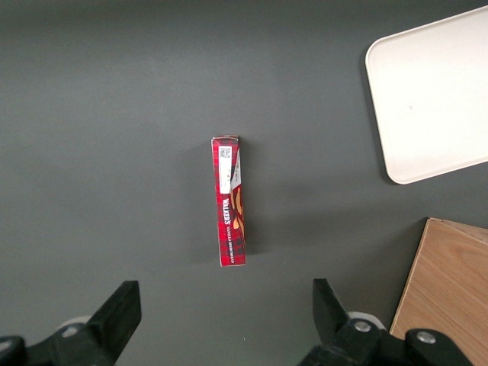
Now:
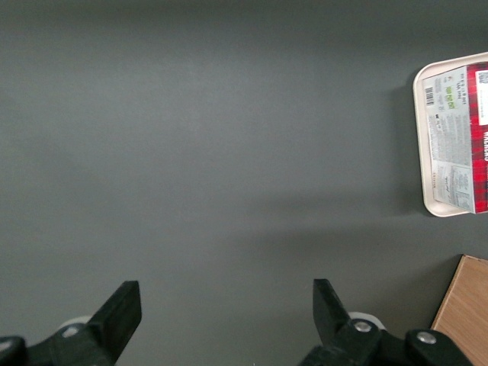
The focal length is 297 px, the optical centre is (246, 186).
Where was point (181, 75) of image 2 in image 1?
[144, 72]
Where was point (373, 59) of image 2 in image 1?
[325, 40]
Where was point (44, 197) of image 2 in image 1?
[27, 202]
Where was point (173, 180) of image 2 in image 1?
[148, 173]
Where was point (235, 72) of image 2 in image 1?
[195, 64]
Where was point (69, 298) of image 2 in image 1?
[63, 294]
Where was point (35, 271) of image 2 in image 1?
[27, 272]
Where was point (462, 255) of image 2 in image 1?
[427, 218]
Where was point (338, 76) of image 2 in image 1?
[293, 59]
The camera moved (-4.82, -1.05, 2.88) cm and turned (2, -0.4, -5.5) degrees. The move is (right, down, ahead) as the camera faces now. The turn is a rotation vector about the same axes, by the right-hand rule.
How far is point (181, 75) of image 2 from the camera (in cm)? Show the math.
Same point in image 1: (144, 72)
Lens distortion: small
Without the rotation = (144, 72) rotated by (-2, 0.4, 5.5) degrees = (158, 75)
Shift in x = 158 − 181 = -23 px
Pixels from centre = 158 − 246 = -88 px
Depth = (focal length × move right − pixels from centre × move ahead) ÷ shift = (297 × (-4.82) − (-88) × 2.88) ÷ (-23) = (-1431.54 − (-253.44)) ÷ (-23) = -1178.1 ÷ (-23) = 51.2 cm
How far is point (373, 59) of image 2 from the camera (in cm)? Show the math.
Same point in image 1: (325, 40)
Lens distortion: small
Without the rotation = (325, 40) rotated by (-2, 0.4, 5.5) degrees = (339, 61)
Shift in x = 339 − 373 = -34 px
Pixels from centre = 339 − 246 = 93 px
Depth = (focal length × move right − pixels from centre × move ahead) ÷ shift = (297 × (-4.82) − 93 × 2.88) ÷ (-34) = (-1431.54 − 267.84) ÷ (-34) = -1699.38 ÷ (-34) = 50.0 cm
